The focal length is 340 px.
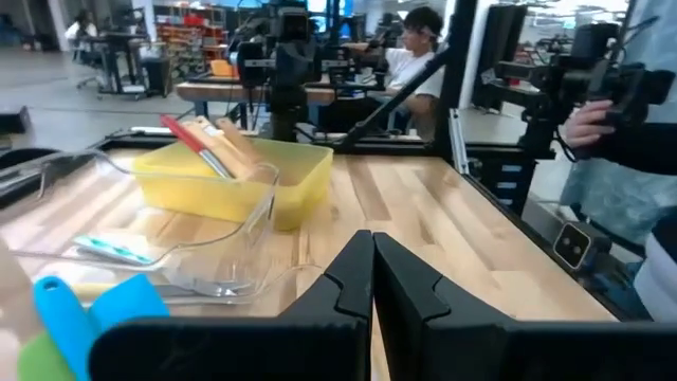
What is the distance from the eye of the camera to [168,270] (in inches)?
13.11

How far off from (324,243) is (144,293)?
0.733 feet

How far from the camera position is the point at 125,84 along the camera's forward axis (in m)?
4.244

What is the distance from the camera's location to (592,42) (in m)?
0.681

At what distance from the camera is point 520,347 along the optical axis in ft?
0.115

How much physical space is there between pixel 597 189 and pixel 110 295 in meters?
2.560

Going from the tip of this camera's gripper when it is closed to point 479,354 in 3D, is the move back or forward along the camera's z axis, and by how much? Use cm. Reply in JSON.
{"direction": "back", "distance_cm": 6.9}

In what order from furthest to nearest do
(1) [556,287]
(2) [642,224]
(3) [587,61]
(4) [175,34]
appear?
(4) [175,34], (2) [642,224], (3) [587,61], (1) [556,287]

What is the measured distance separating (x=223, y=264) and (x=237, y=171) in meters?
0.211

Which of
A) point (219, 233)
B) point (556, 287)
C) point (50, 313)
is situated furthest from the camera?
point (219, 233)

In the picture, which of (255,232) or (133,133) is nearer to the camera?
(255,232)

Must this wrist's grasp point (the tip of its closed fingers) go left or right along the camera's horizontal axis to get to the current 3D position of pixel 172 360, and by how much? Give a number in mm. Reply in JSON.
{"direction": "left", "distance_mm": 28}

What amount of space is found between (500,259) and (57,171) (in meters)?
0.644

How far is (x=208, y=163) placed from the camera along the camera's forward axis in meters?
0.535

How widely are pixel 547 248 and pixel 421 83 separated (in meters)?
0.446

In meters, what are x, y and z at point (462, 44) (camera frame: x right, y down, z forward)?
(0.254, -0.310, 0.710)

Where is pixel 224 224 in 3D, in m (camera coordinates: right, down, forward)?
(-0.147, 0.040, 0.433)

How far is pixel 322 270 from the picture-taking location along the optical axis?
1.161 ft

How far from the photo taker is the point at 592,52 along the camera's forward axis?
2.246ft

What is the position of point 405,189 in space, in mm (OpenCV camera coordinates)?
(109, -6, 581)

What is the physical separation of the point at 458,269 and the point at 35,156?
26.27 inches

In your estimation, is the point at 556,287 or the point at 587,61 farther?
the point at 587,61

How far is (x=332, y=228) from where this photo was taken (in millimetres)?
447

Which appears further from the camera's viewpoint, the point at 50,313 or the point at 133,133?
the point at 133,133

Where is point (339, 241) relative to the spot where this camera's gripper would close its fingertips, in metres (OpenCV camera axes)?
(-0.013, 0.039, 0.303)

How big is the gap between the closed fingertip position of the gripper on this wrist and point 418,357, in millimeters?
48

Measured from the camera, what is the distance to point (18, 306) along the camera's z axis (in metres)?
0.191
